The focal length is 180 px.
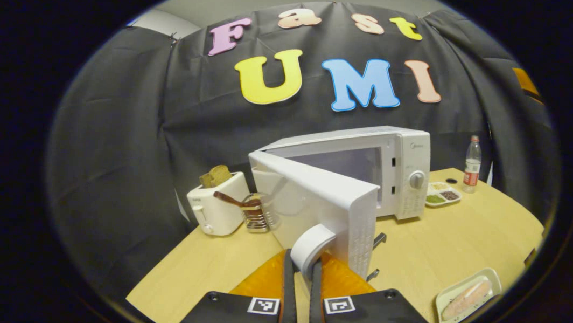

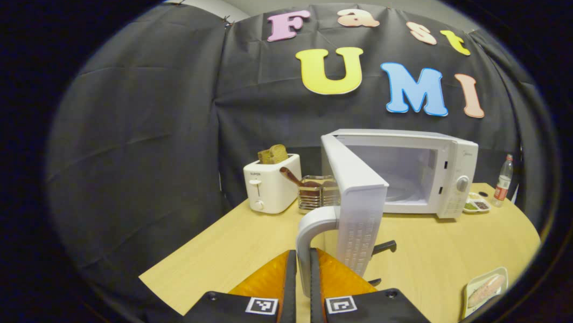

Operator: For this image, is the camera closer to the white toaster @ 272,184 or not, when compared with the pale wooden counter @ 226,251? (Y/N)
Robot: N
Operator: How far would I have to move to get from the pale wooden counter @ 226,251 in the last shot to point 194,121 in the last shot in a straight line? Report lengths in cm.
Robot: about 71.3 centimeters
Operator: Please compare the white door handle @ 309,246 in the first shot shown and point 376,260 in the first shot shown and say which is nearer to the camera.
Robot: the white door handle @ 309,246 in the first shot shown
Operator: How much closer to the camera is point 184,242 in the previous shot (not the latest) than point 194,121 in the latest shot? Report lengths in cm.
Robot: 31.8 centimeters
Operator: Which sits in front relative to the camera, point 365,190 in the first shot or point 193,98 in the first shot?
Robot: point 365,190 in the first shot
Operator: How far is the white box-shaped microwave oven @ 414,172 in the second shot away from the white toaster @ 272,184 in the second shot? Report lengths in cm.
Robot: about 47.3 centimeters
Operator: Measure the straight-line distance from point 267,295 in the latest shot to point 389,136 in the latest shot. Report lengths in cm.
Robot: about 40.6 centimeters
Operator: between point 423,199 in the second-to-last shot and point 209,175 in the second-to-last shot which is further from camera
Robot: point 209,175 in the second-to-last shot
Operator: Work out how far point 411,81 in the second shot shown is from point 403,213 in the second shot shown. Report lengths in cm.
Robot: about 73.7 centimeters
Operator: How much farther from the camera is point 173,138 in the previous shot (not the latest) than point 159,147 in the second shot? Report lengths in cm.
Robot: 21.8 centimeters
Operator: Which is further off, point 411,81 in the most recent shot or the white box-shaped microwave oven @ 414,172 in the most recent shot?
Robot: point 411,81 in the most recent shot
